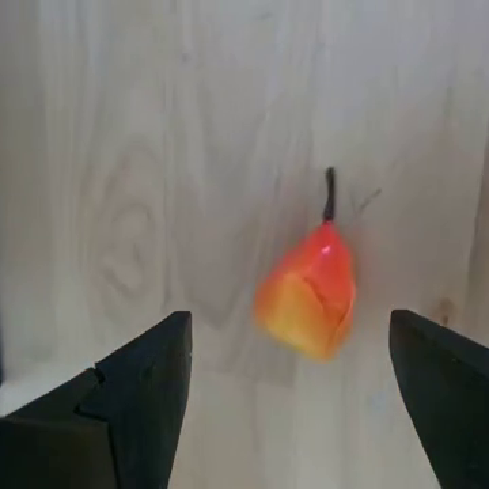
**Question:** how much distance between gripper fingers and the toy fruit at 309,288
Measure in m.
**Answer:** I estimate 0.011 metres.

